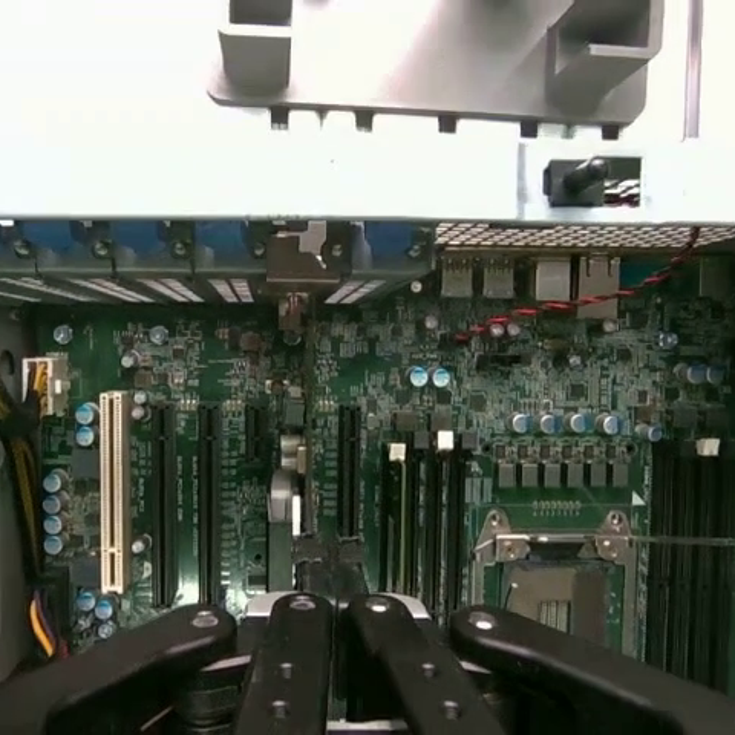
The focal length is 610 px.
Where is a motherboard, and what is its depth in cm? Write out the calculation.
Pixel: (476, 450)
Edges: (42, 463), (707, 467)
Size in pixels = sqrt((707 - 42)^2 + (467 - 463)^2) = 665 px
Physical size ≈ 29.8 cm
Distance = focal length * physical size / size in pixels = 610 * 29.8 / 665 = 27.3 cm
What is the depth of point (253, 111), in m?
0.281
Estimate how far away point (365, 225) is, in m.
0.145
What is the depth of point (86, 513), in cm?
26.6
